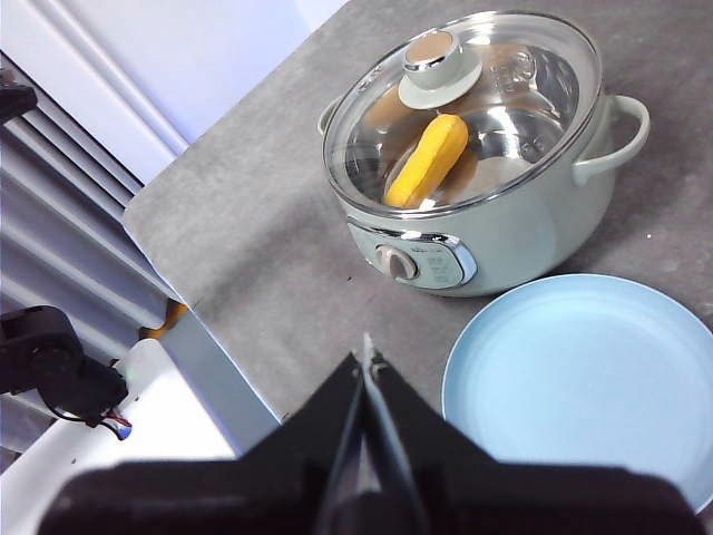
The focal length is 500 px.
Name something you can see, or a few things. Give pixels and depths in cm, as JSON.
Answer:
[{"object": "plate", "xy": [579, 385], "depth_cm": 38.3}]

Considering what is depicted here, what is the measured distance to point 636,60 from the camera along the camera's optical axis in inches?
21.94

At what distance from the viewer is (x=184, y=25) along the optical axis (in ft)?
4.38

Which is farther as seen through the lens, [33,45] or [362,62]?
[33,45]

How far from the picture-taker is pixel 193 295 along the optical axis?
25.01 inches

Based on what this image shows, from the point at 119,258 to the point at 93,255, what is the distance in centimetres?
7.3

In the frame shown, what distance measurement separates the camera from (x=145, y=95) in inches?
54.60

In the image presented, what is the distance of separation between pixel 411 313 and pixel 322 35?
24.82 inches

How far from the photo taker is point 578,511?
53mm

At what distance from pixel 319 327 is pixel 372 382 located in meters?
0.42

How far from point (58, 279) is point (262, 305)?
1194 millimetres

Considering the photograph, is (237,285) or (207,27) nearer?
(237,285)

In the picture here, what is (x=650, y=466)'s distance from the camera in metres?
0.34

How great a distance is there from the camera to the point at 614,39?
0.59 m

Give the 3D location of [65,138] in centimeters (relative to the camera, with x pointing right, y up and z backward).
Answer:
(-79.8, 33.8, -134.1)

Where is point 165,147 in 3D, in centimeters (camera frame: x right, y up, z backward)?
(-59.0, 34.9, -148.9)

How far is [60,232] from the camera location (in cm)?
145.5

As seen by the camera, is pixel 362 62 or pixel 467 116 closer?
pixel 467 116
